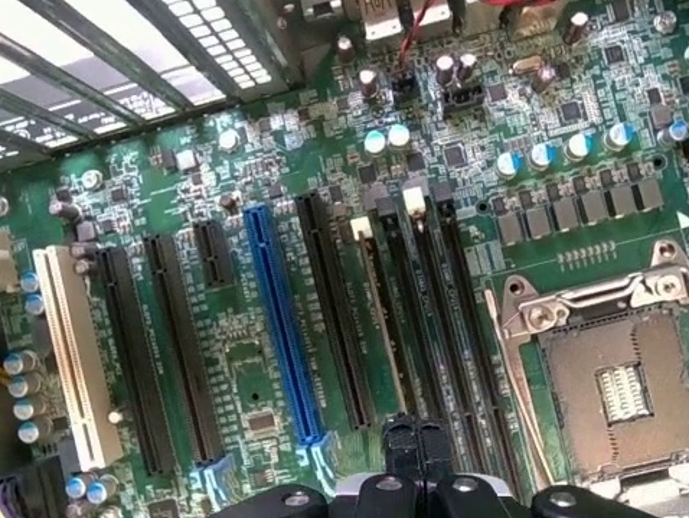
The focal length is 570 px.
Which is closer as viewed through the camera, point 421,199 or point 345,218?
point 421,199

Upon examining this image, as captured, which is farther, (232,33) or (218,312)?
(218,312)

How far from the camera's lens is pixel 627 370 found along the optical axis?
0.200m

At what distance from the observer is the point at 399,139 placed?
209 mm

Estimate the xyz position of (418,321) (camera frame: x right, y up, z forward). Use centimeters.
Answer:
(2.7, -2.3, 20.7)

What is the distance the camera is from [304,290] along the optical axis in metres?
0.219

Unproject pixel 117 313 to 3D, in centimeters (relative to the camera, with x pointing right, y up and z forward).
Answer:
(-8.6, -2.1, 21.9)

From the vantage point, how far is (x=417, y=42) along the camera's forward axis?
216 mm

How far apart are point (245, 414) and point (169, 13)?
14.2 centimetres

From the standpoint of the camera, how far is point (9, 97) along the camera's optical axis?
7.15 inches

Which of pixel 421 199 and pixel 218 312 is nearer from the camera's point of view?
pixel 421 199

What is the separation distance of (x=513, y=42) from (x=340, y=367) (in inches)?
5.40

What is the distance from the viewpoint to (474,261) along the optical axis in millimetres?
211

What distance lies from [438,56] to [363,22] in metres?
0.031

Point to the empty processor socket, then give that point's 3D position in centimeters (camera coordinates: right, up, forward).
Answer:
[616,390], at (9.9, -4.8, 20.1)

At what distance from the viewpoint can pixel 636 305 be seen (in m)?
0.201

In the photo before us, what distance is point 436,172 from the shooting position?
215 mm

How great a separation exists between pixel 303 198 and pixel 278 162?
0.023 metres
